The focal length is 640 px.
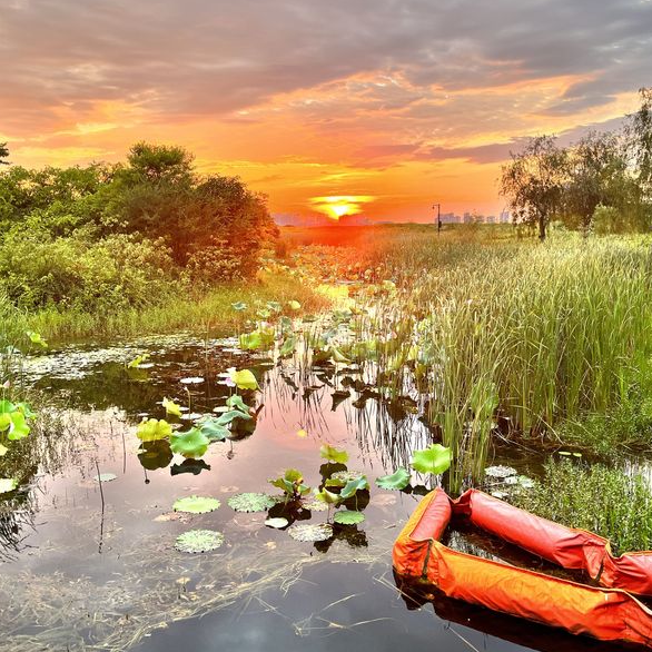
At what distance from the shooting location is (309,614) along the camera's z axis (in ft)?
10.4

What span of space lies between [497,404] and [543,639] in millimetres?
2475

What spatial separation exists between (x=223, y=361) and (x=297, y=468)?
361cm

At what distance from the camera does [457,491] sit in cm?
449

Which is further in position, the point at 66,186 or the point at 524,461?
the point at 66,186

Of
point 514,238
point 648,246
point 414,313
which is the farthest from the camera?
point 514,238

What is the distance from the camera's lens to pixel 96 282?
1093 cm

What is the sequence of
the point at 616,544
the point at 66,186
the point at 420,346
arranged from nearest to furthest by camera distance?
the point at 616,544, the point at 420,346, the point at 66,186

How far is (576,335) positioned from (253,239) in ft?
34.0

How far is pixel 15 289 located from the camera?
1059 centimetres

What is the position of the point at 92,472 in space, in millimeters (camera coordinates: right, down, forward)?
(-1773, 1112, 4876)

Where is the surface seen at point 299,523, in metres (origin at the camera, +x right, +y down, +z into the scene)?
(-0.17, 1.24, 4.06)

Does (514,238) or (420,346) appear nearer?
(420,346)

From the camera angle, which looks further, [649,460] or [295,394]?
[295,394]

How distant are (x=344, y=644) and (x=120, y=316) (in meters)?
8.44

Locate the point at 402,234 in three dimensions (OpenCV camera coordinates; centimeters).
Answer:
(326, -393, 2740)

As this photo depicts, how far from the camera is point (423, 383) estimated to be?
732 centimetres

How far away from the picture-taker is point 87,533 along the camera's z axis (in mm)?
3934

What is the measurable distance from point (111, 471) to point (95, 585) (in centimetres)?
160

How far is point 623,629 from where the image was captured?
2.82 m

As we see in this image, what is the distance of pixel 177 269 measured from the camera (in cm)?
1323

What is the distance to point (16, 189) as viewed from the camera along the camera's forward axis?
63.4 feet

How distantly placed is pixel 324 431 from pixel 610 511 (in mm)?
2709
